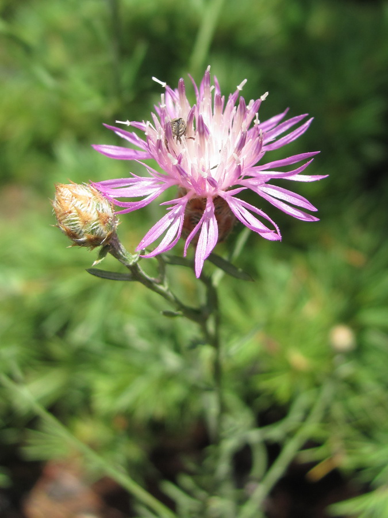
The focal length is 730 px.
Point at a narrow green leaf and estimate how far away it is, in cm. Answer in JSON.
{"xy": [110, 274], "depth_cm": 10.7}
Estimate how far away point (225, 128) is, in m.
0.119
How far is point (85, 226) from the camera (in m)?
0.103
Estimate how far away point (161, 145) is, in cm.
11.1
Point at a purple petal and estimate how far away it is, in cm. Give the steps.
Location: (206, 236)
Opposite edges: (197, 277), (212, 200)
Size in pixels = √((212 − 197)² + (277 − 200)²) = 78 px
True size ≈ 1.2 cm
Depth = focal length × true size ÷ size in pixels = 730 × 1.2 ÷ 78 = 11.2 cm
